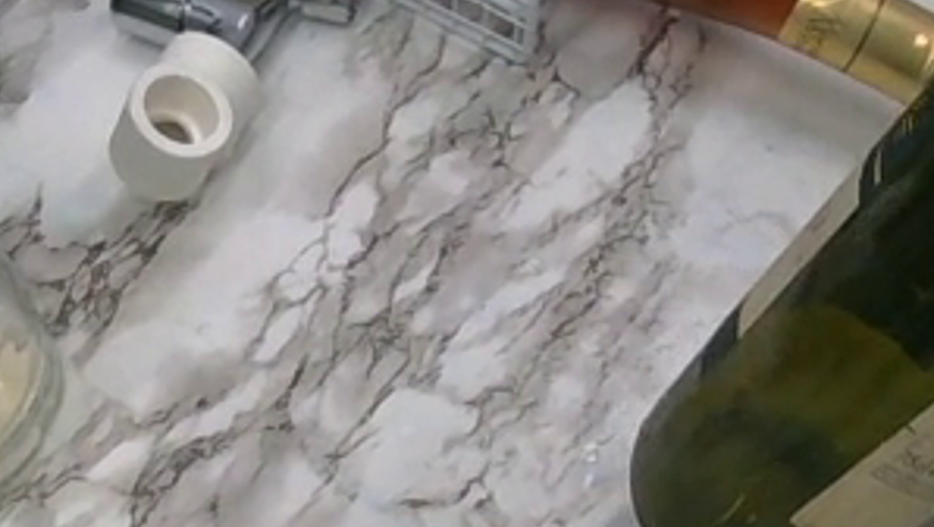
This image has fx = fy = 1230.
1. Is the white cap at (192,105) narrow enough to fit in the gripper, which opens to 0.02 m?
no
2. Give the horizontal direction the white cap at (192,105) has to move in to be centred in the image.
right
